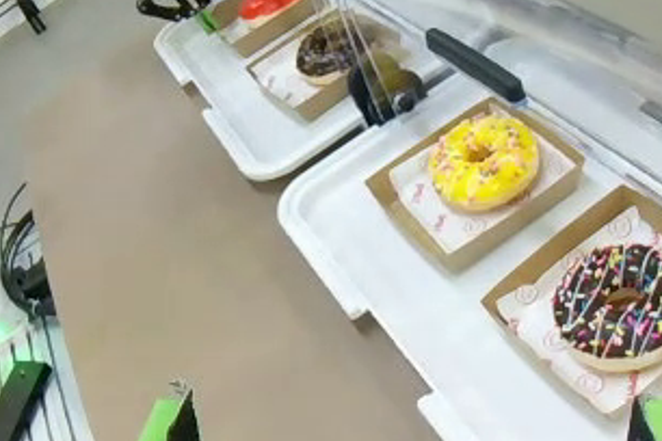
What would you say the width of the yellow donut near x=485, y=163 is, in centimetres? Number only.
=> 8.9
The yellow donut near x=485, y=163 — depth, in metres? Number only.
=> 0.633
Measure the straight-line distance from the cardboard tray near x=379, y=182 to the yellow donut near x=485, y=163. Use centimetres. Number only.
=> 9.5
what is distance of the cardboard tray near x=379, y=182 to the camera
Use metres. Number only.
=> 0.671
